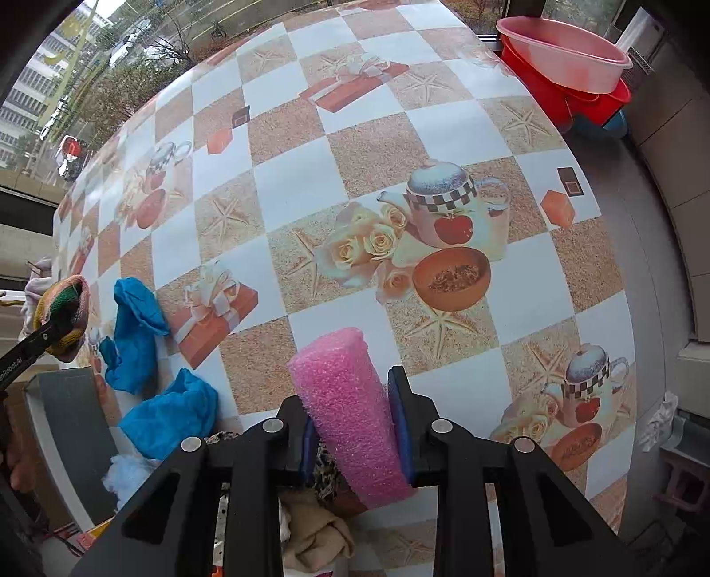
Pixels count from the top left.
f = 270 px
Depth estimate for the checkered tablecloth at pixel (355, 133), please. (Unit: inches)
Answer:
7.3 in
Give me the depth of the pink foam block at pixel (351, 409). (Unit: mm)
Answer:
82 mm
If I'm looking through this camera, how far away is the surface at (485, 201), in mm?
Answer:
167 mm
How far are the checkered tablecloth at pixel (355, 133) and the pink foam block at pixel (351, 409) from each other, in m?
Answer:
0.195 m
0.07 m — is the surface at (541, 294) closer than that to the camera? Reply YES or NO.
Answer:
NO
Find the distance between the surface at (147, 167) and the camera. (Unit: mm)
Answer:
224 mm
